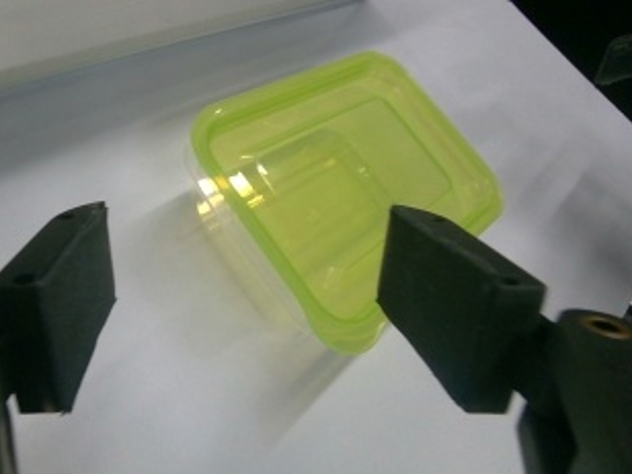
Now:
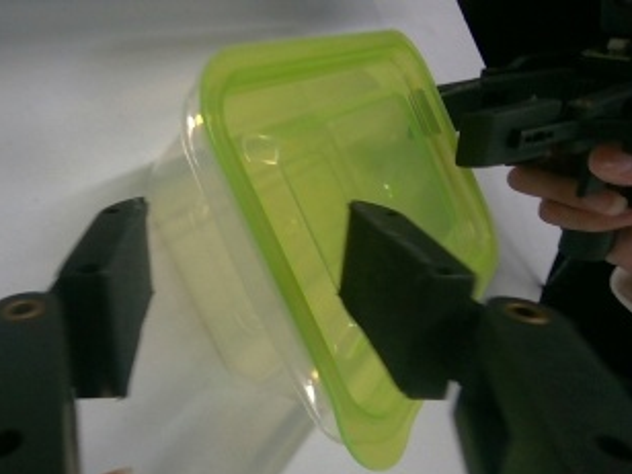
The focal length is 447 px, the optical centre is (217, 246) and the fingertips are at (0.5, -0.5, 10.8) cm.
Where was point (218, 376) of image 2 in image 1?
[258, 324]
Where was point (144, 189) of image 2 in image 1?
[187, 207]
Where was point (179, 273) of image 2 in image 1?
[220, 258]
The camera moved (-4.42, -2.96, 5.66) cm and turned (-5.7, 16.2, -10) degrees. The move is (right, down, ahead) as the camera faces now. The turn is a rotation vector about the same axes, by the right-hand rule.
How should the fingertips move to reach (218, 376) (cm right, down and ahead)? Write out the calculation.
Same point in image 1: (258, 324)
Lens distortion: small
Corrected for the turn = (258, 324) rotated by (5.7, -16.2, 10) degrees = (121, 275)
Disparity in y = 275 − 376 = -101 px
Pixels from centre = 275 − 246 = 29 px
Depth = (focal length × move down − pixels from centre × move ahead) / disparity = (447 × (-2.96) − 29 × 5.66) / (-101) = (-1323.12 − 164.14) / (-101) = -1487.26 / (-101) = 14.7 cm
Right of the camera = (x − centre x) × depth / focal length = (218 − 217) × 14.7 / 447 = 0.0 cm
Down from the camera = (y − centre y) × depth / focal length = (376 − 246) × 14.7 / 447 = 4.3 cm
Offset = (right, down, depth) − fingertips = (0.0, 4.3, 14.7) − (0.5, -0.5, 10.8) = (-0.5, 4.8, 3.9) cm
Between the fingers? no
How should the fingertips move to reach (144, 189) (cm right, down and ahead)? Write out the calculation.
Same point in image 1: (187, 207)
Lens distortion: small
Corrected for the turn = (187, 207) rotated by (5.7, -16.2, 10) degrees = (65, 141)
Disparity in x = 65 − 144 = -79 px
Pixels from centre = 65 − 217 = -152 px
Depth = (focal length × move right − pixels from centre × move ahead) / disparity = (447 × (-4.42) − (-152) × 5.66) / (-79) = (-1975.74 − (-860.32)) / (-79) = -1115.42 / (-79) = 14.1 cm
Right of the camera = (x − centre x) × depth / focal length = (144 − 217) × 14.1 / 447 = -2.3 cm
Down from the camera = (y − centre y) × depth / focal length = (189 − 246) × 14.1 / 447 = -1.8 cm
Offset = (right, down, depth) − fingertips = (-2.3, -1.8, 14.1) − (0.5, -0.5, 10.8) = (-2.8, -1.3, 3.3) cm
Between the fingers? no
